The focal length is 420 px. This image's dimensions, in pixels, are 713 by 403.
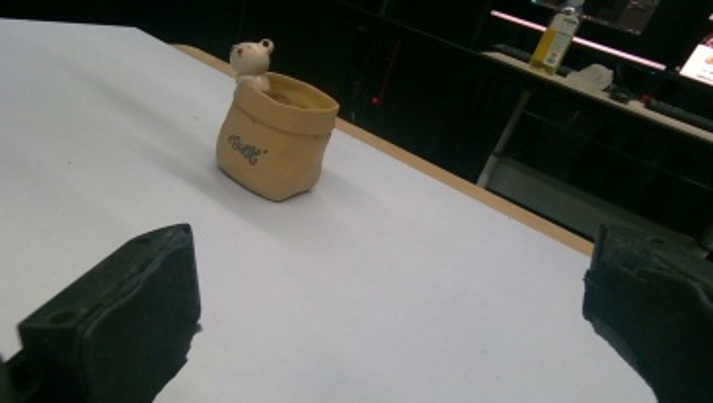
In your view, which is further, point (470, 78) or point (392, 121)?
point (392, 121)

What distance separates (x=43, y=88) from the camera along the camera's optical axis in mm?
374

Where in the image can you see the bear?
(254,61)

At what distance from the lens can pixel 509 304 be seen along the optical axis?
298 mm

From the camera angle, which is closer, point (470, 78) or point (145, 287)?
point (145, 287)

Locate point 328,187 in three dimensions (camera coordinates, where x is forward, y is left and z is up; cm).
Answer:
(37.4, 2.5, 1.2)

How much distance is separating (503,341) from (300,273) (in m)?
0.133

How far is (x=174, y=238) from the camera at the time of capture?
79 mm

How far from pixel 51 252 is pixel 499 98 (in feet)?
5.520

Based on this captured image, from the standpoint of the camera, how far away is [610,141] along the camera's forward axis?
62.12 inches

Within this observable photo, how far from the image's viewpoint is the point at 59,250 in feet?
0.715

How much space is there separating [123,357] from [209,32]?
4.926ft

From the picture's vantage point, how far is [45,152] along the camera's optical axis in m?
0.291

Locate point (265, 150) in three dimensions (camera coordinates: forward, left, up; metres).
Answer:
(0.305, 0.065, 0.036)

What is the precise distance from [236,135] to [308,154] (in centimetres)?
5.5

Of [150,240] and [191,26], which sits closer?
[150,240]

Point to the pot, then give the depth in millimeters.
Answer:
(275, 145), 303 millimeters

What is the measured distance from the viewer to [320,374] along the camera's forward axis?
0.199 meters

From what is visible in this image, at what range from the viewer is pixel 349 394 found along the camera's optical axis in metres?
0.194
